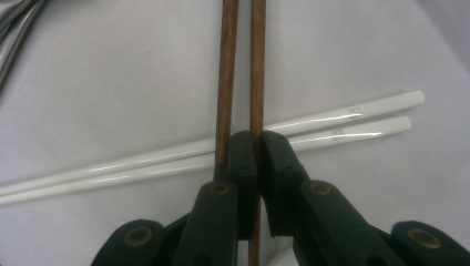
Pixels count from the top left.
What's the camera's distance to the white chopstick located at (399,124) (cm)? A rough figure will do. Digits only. 11
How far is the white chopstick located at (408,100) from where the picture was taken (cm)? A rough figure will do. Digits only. 11
